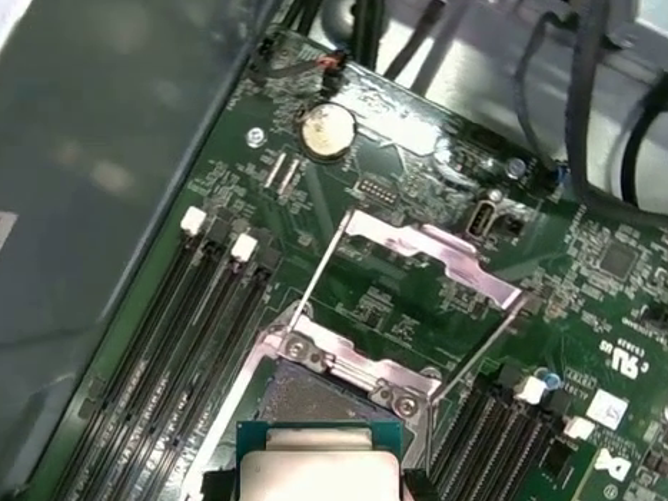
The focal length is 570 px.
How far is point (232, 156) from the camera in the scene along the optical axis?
0.219 metres

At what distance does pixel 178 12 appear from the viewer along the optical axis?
14.4 centimetres

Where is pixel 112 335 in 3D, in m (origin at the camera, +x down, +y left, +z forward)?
(0.033, 0.085, 0.211)

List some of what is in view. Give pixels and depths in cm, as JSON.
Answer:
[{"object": "cpu cover", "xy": [432, 251], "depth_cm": 22.2}]

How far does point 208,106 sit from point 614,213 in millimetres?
156

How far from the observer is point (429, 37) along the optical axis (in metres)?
0.242

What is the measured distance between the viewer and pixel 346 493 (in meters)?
0.148

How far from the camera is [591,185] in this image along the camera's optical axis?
0.227 meters

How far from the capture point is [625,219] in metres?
0.221

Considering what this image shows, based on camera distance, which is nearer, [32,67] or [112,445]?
[32,67]

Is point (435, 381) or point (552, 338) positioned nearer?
point (435, 381)

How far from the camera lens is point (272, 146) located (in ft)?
0.722

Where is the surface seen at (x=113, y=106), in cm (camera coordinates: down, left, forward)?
(-3.5, 5.3, 13.4)

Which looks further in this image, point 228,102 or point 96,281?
point 228,102

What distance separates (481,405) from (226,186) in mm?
127

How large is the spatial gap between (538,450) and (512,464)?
0.011m

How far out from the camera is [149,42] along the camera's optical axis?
13.6 centimetres

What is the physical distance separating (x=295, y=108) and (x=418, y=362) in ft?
0.358
